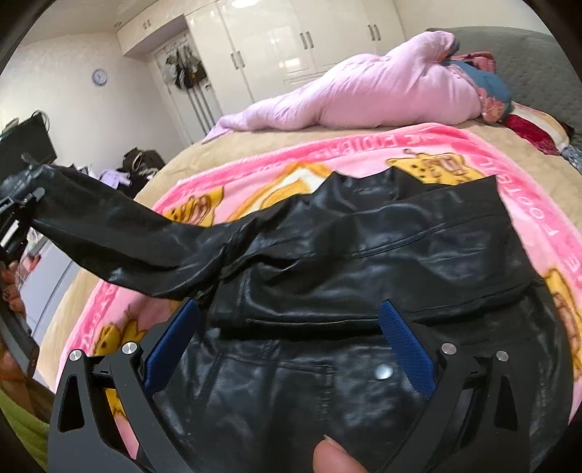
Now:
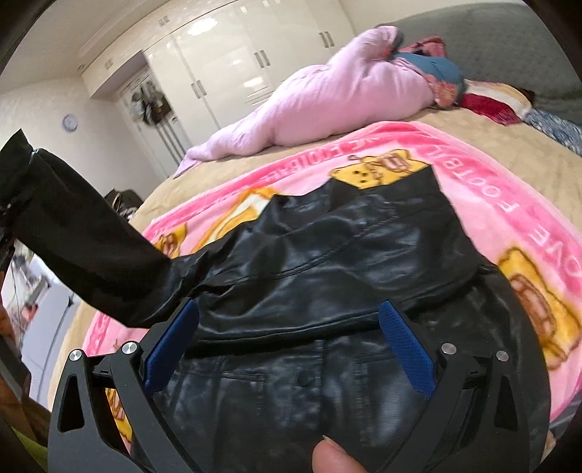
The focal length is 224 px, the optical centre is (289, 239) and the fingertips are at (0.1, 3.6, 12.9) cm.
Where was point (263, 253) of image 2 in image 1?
[332, 229]
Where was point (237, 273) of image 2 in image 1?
[301, 247]
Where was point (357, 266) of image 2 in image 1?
[430, 259]
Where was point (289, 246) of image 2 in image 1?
[359, 226]
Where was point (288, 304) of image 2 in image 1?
[358, 289]
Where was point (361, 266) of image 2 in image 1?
[434, 260]
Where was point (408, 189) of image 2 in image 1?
[479, 193]
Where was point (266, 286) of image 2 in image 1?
[333, 265]
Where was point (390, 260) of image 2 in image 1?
[462, 258]
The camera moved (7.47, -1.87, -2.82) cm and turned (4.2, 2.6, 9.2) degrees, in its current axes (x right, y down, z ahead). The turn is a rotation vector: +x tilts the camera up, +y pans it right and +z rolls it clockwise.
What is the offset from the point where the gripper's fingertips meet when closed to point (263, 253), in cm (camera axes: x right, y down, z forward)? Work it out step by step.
In image 1: (332, 229)
Lens distortion: small
Without the rotation = (332, 229) rotated by (-4.2, -2.6, -9.2) degrees = (321, 239)
Parallax in x = 321 - 263 = 58 px
Pixels from centre = 321 - 289 = 32 px
Depth = (focal length * move right - pixels from centre * move ahead) / parallax = (224 * 7.47 - 32 * (-2.82)) / 58 = (1673.28 - (-90.24)) / 58 = 1763.52 / 58 = 30.4 cm
Right of the camera = (x - centre x) * depth / focal length = (263 - 289) * 30.4 / 224 = -3.5 cm
Down from the camera = (y - centre y) * depth / focal length = (253 - 239) * 30.4 / 224 = 1.9 cm
Offset = (right, down, depth) - fingertips = (-3.5, 1.9, 30.4) - (0.1, 3.6, 12.9) = (-3.6, -1.7, 17.5) cm
Would the fingertips close on that exact spot? no
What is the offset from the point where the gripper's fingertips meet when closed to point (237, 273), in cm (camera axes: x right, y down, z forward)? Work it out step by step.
In image 1: (301, 247)
Lens distortion: small
Without the rotation = (301, 247) rotated by (-4.2, -2.6, -9.2) degrees = (293, 262)
Parallax in x = 293 - 237 = 56 px
Pixels from centre = 293 - 289 = 4 px
Depth = (focal length * move right - pixels from centre * move ahead) / parallax = (224 * 7.47 - 4 * (-2.82)) / 56 = (1673.28 - (-11.28)) / 56 = 1684.56 / 56 = 30.1 cm
Right of the camera: about -7.1 cm
Down from the camera: about 4.7 cm
Offset = (right, down, depth) - fingertips = (-7.1, 4.7, 30.1) - (0.1, 3.6, 12.9) = (-7.2, 1.1, 17.2) cm
Would the fingertips close on that exact spot? no
